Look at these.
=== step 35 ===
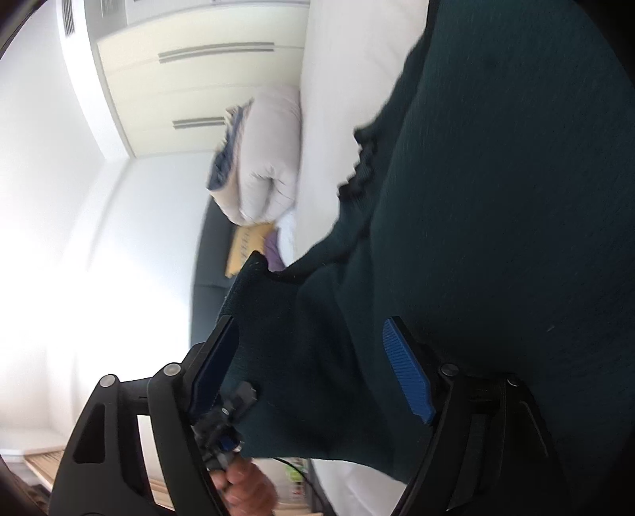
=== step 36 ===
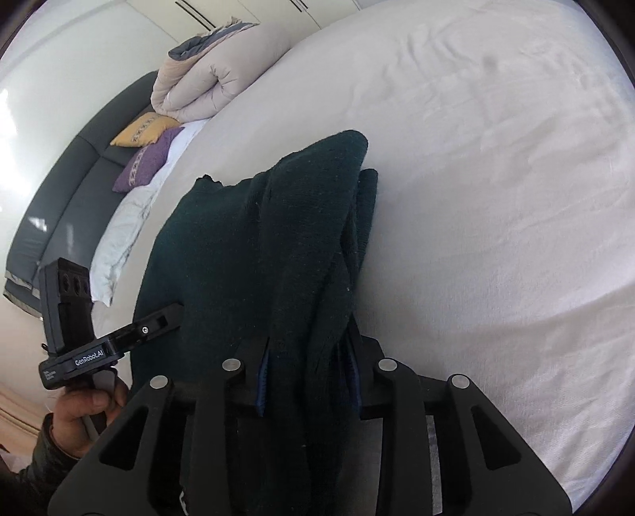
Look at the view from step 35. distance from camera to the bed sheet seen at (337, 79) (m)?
around 0.35 m
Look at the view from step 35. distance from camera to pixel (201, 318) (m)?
around 1.73 m
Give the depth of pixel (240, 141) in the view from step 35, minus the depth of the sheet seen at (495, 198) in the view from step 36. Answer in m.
1.02 m
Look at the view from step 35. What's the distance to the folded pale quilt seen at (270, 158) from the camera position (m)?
around 1.05 m
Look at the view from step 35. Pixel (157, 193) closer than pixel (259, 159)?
no
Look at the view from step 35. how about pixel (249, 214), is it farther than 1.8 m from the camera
no
